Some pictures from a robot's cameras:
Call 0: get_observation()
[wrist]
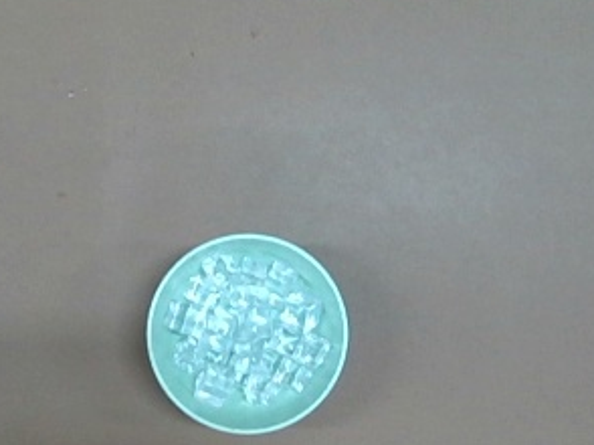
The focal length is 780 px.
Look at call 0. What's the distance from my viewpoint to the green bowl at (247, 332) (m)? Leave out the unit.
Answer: 0.551
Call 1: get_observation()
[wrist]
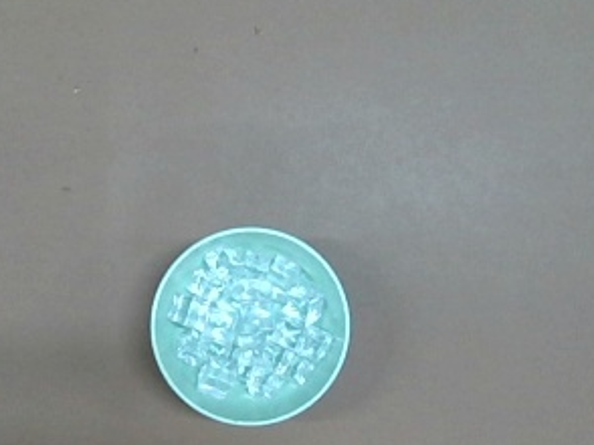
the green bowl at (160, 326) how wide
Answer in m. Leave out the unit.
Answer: 0.138
